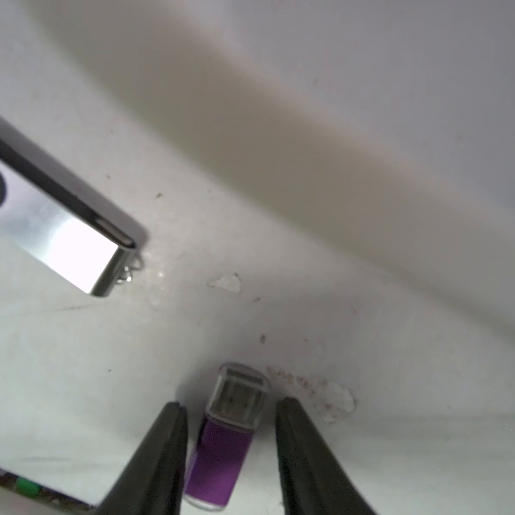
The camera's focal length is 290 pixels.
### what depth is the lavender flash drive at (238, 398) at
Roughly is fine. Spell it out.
Nine centimetres.

